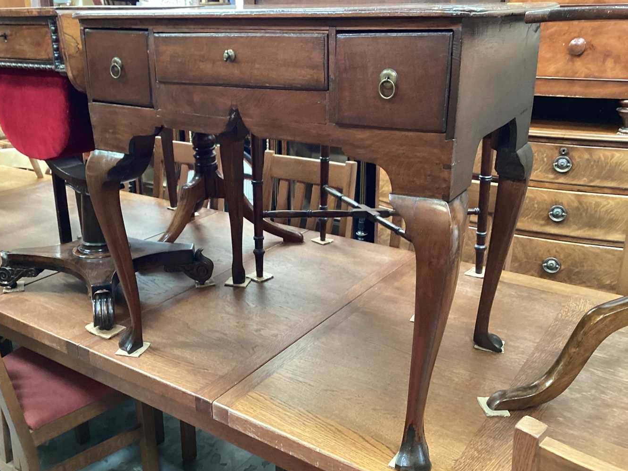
Who's closer to the camera, the wooden dining chair at <304, 183> or the table leg at <428, 306>? Use a full sentence.
Comparing the wooden dining chair at <304, 183> and the table leg at <428, 306>, the smaller distance from the camera belongs to the table leg.

Estimate the true distance between the table leg at <428, 306> and the wooden dining chair at <304, 183>. Use a full sentence.
The segment joining the table leg at <428, 306> and the wooden dining chair at <304, 183> has a length of 1.39 m.

how far away is the lowboy drawer at <243, 60> from the camera in this shot
Use a full sentence.
The estimated depth of the lowboy drawer at <243, 60> from the camera is 1.80 m.

